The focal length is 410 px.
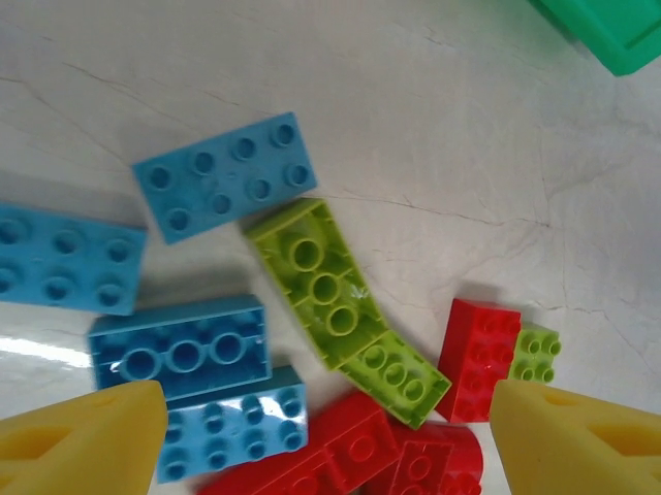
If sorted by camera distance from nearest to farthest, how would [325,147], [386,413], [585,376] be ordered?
[325,147] → [386,413] → [585,376]

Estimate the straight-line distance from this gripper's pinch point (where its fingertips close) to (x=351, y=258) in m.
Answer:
0.076

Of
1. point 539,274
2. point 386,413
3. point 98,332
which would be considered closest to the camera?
point 98,332

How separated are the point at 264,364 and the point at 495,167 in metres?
0.158

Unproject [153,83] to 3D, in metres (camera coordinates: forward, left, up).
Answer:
(0.155, 0.066, 0.064)

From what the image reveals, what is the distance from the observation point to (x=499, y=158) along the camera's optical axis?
21.9 centimetres

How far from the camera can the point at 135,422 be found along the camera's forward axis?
0.262 feet

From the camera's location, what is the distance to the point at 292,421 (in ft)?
0.581

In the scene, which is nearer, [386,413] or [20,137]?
[20,137]

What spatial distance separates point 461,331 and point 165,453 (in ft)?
0.494

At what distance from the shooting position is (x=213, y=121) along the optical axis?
165 millimetres

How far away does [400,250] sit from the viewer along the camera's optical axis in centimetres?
20.6

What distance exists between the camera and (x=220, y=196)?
0.496 feet

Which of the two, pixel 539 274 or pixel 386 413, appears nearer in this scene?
pixel 386 413

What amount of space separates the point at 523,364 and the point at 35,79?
259 mm

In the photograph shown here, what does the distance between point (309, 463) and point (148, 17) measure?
7.73 inches

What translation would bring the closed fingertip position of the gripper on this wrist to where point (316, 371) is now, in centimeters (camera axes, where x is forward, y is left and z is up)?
(10.6, 0.5, -2.5)

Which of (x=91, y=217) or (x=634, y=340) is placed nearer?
(x=91, y=217)

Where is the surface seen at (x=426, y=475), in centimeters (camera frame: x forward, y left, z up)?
(21.1, -5.3, -11.9)

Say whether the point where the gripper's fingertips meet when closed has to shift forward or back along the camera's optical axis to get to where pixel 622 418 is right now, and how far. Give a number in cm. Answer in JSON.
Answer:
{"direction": "back", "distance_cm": 2.2}

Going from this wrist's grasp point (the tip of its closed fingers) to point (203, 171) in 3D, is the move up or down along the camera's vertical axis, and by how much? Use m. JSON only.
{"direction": "up", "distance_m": 0.063}

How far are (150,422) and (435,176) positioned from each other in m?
0.170

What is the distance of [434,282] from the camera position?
0.217m

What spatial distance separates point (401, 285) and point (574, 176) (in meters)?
0.131

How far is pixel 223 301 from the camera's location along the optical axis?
0.169 meters

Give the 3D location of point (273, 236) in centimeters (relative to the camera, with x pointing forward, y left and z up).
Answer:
(15.5, 2.0, 0.5)

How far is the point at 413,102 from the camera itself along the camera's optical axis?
7.70 inches
